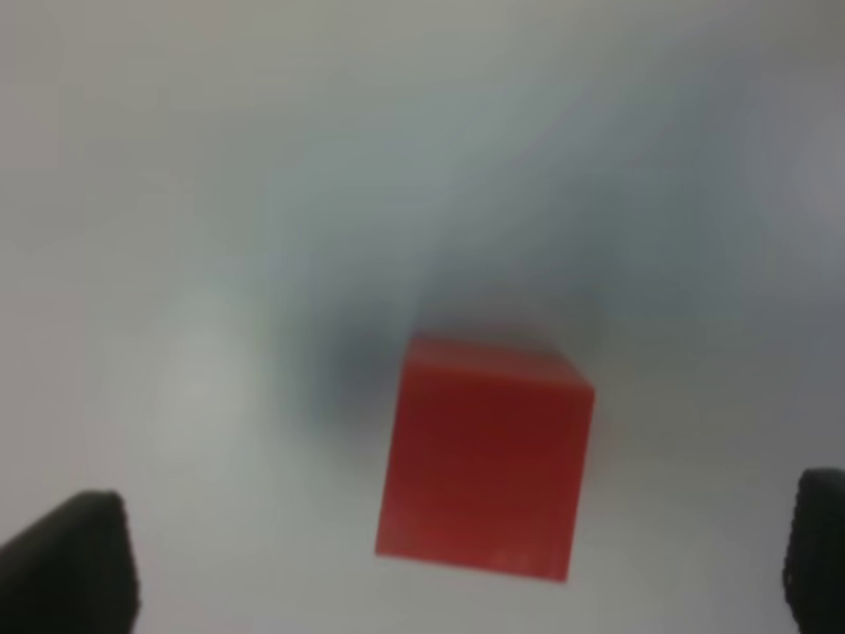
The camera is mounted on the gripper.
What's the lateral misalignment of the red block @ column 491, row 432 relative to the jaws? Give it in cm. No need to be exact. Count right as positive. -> +1
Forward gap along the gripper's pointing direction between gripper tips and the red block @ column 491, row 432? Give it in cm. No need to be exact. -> 4
